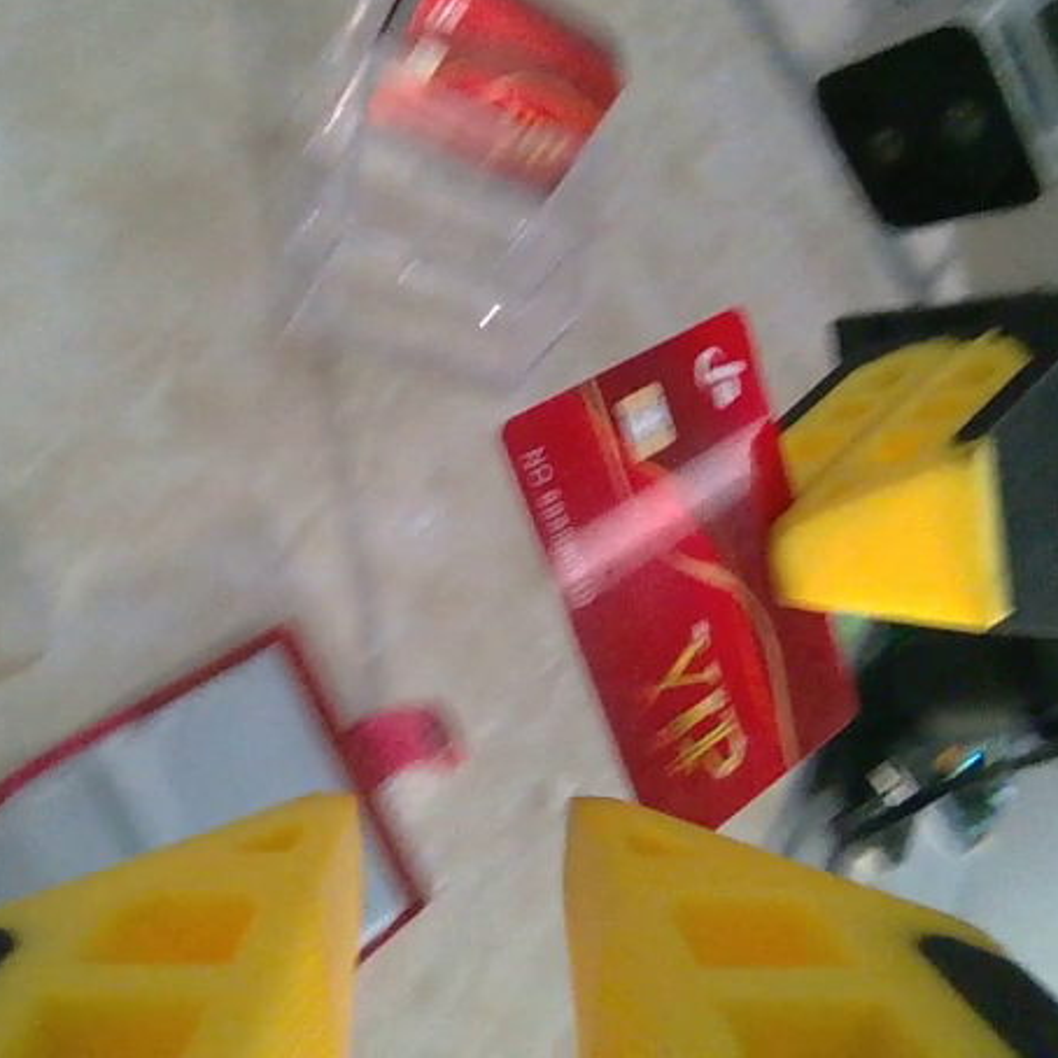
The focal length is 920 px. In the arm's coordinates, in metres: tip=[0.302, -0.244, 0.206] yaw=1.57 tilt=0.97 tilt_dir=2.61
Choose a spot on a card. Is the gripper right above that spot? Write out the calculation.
Card: pixel (649, 469)
Where the gripper would land: (29, 827)
Error right in the image ≈ 0.049 m
Error up in the image ≈ 0.057 m
Image right, in the arm's axes = (cos(yaw), sin(yaw)) = (cos(1.57), sin(1.57)) = (0.001, 1.000)
Image up, in the arm's axes = (-sin(yaw), cos(yaw)) = (-1.000, 0.001)
Move = error right × image right + error up × image up = 0.049 × (0.001, 1.000) + 0.057 × (-1.000, 0.001) = (-0.057, 0.049) m
Goal = tip + move = (0.302, -0.244) + (-0.057, 0.049) = (0.245, -0.195) m
Distance to move = √((-0.057)² + 0.049²) = 0.075 m
Lined up (within 0.02 m)? 0.075 ≥ 0.02, so no
